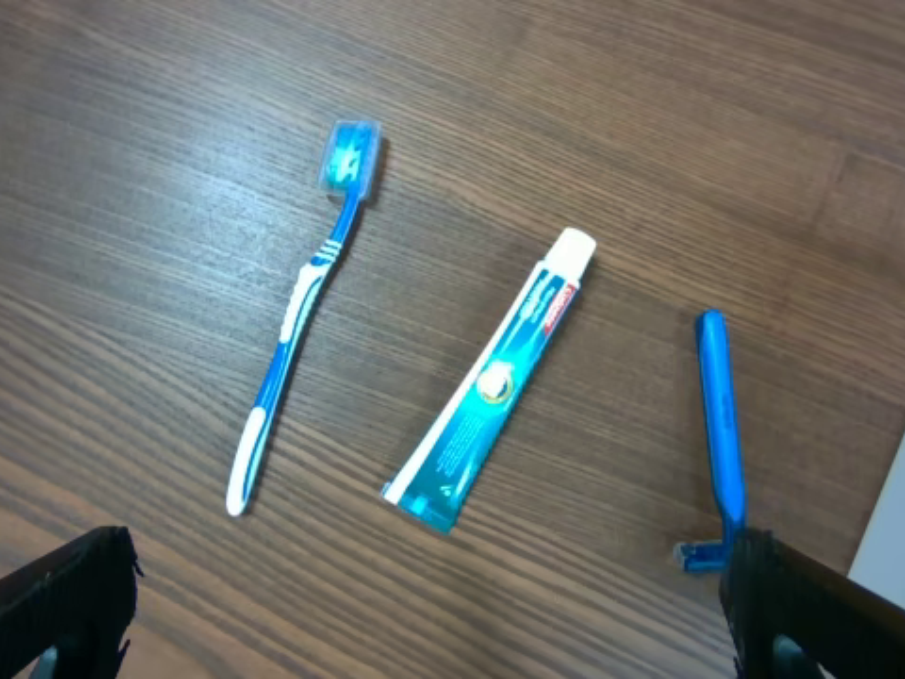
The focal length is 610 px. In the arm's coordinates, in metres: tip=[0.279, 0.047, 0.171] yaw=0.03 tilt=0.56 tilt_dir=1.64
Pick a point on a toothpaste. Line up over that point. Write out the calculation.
Toothpaste: pixel (428, 487)
Going straight down, the gripper lands at: (437, 459)
Error right in the image ≈ -0.003 m
Error up in the image ≈ -0.012 m
Image right, in the arm's axes = (cos(yaw), sin(yaw)) = (cos(0.03), sin(0.03)) = (1.000, 0.030)
Image up, in the arm's axes = (-sin(yaw), cos(yaw)) = (-0.030, 1.000)
Move = error right × image right + error up × image up = -0.003 × (1.000, 0.030) + (-0.012) × (-0.030, 1.000) = (-0.003, -0.012) m
New position = tip + move = (0.279, 0.047) + (-0.003, -0.012) = (0.276, 0.035) m
Distance to move = √((-0.003)² + (-0.012)²) = 0.012 m
Already lined up (within 0.02 m)? 0.012 < 0.02, so yes
